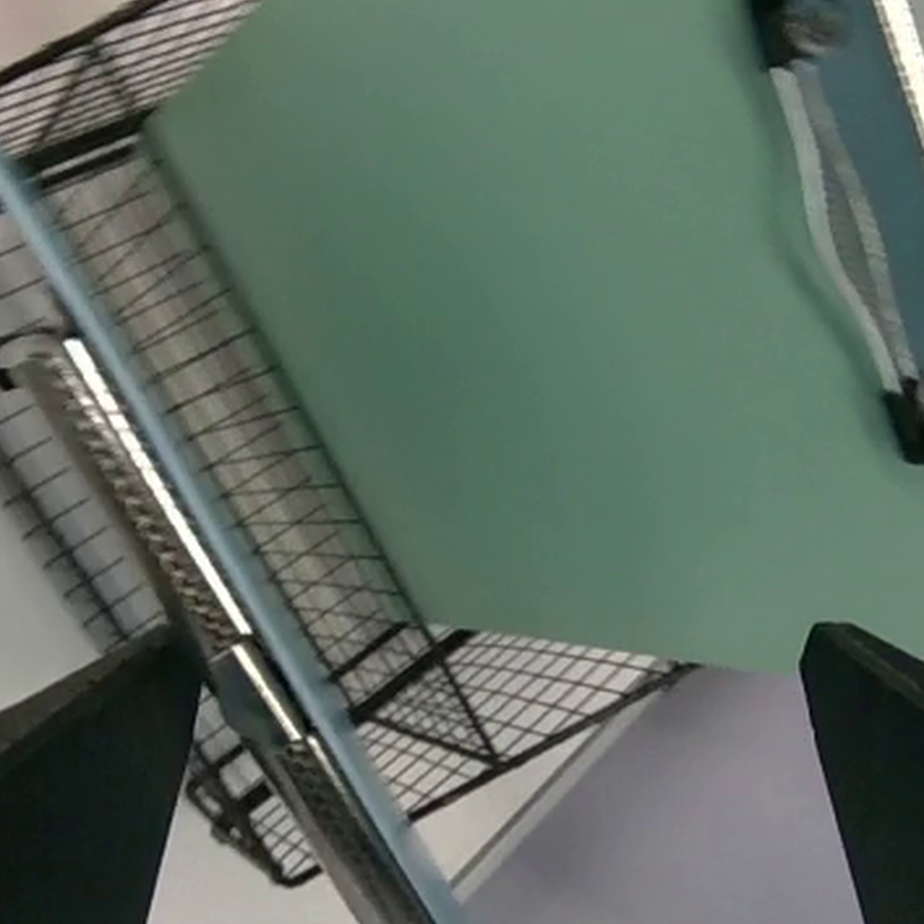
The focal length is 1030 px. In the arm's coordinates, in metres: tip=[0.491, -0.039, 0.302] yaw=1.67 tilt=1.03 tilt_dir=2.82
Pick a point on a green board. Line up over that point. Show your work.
Green board: pixel (486, 170)
Going straight down, the gripper lands at: (64, 586)
Offset right in the picture ≈ 0.051 m
Offset up in the picture ≈ 0.106 m
Picture right, in the arm's axes = (cos(yaw), sin(yaw)) = (cos(1.67), sin(1.67)) = (-0.099, 0.995)
Picture up, in the arm's axes = (-sin(yaw), cos(yaw)) = (-0.995, -0.099)
Move = offset right × picture right + offset up × picture up = 0.051 × (-0.099, 0.995) + 0.106 × (-0.995, -0.099) = (-0.111, 0.040) m
New position = tip + move = (0.491, -0.039) + (-0.111, 0.040) = (0.380, 0.001) m
Distance to move = √((-0.111)² + 0.040²) = 0.118 m
Lined up before moving (within 0.02 m)? 0.118 ≥ 0.02, so no
